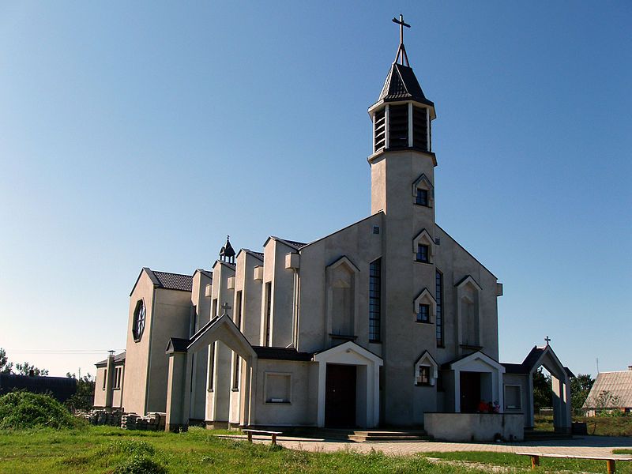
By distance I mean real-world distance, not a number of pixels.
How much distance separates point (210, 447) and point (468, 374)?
16.9 meters

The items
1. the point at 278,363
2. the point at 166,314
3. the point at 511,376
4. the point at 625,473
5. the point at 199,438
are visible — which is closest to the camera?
the point at 625,473

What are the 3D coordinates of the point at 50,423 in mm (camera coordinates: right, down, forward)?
(-9870, 6957, 24578)

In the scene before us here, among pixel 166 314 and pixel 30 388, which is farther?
pixel 30 388

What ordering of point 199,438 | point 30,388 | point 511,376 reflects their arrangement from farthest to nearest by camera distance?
point 30,388, point 511,376, point 199,438

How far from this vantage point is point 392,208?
102 ft

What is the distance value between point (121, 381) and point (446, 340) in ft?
75.0

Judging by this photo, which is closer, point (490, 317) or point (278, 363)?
point (278, 363)

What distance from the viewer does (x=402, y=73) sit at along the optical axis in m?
33.4

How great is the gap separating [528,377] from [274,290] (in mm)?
13881

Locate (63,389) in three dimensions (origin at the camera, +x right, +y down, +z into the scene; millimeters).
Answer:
(-28060, 16994, 73375)

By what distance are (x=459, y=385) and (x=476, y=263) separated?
6.64m

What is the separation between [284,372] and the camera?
89.6 ft

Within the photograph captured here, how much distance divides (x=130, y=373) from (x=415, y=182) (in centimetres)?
2193

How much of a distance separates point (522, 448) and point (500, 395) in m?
9.61

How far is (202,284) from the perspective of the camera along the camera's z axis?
127 ft

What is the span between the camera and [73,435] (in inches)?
854

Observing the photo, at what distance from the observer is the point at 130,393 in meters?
40.4

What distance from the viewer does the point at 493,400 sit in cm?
3117

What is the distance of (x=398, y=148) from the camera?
31328 millimetres

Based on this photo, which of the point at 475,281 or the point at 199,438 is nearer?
the point at 199,438

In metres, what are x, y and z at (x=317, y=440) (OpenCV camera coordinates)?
(0.07, 7.45, 24.17)

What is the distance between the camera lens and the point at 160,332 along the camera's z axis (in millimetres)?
38969
